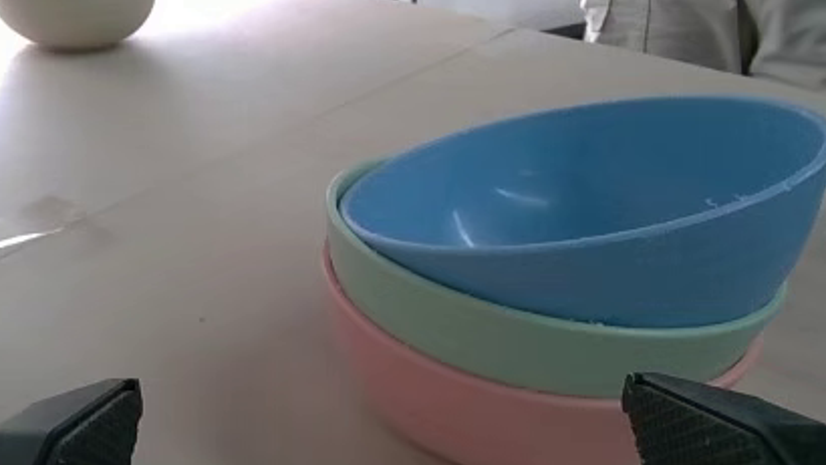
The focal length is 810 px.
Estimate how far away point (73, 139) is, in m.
0.460
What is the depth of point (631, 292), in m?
0.188
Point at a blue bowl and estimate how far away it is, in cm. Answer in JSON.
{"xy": [641, 240], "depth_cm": 18.1}
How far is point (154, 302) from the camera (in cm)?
32.0
